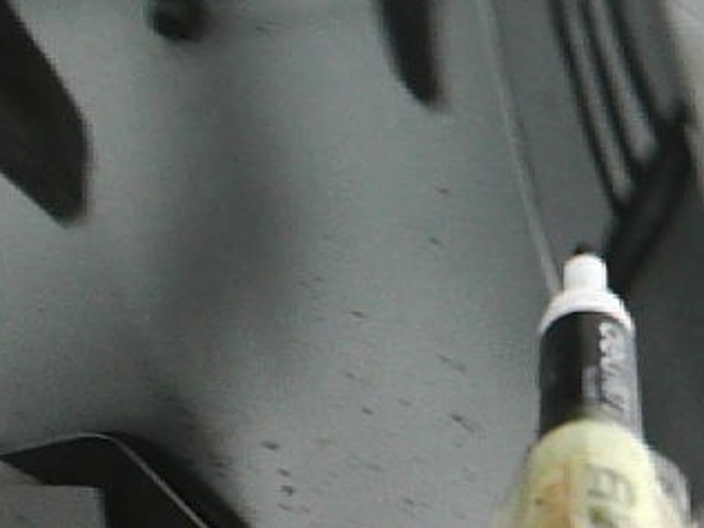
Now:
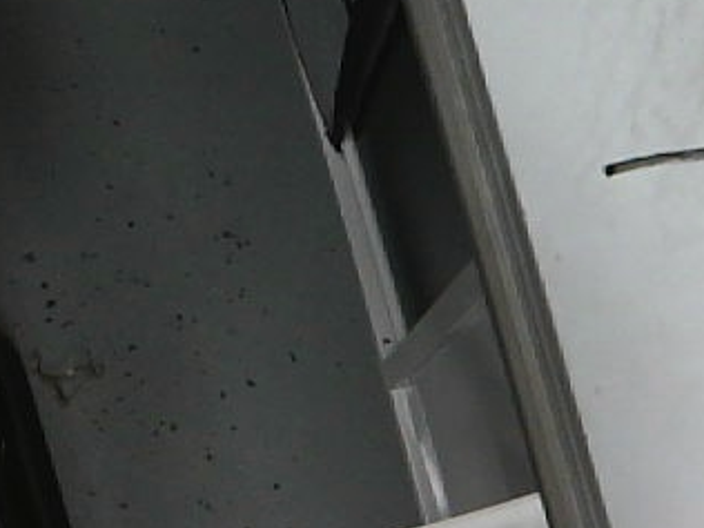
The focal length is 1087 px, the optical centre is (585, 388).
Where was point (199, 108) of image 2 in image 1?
[434, 296]
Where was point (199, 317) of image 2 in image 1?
[426, 502]
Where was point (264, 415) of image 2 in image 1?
out of view
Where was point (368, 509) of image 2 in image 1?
out of view
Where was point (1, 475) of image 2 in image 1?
out of view
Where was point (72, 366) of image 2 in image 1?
out of view
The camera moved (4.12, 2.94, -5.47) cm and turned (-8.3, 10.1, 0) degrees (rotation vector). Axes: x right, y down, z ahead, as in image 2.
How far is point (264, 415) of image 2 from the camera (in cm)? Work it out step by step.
Same point in image 1: out of view, so can't triangulate
Depth ≈ 109.6 cm
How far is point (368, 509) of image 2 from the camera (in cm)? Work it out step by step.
Same point in image 1: out of view, so can't triangulate
Depth ≈ 111.6 cm
